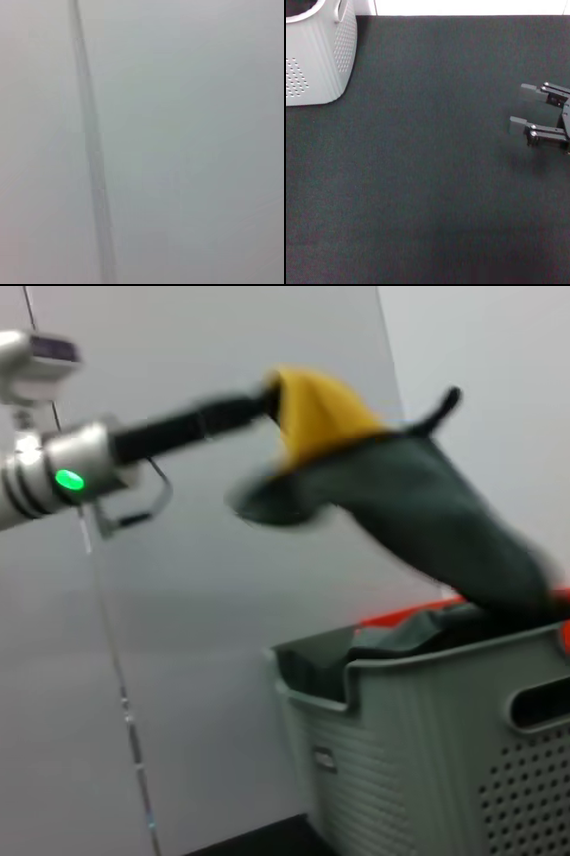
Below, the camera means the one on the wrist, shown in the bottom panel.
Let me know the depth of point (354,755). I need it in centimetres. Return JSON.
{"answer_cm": 54.8}
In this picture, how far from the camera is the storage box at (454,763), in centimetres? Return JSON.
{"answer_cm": 46.4}
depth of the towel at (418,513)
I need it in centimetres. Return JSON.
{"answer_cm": 47.7}
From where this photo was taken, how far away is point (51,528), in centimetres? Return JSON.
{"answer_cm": 74.0}
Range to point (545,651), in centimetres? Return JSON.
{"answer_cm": 46.9}
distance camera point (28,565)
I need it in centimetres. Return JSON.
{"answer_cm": 73.1}
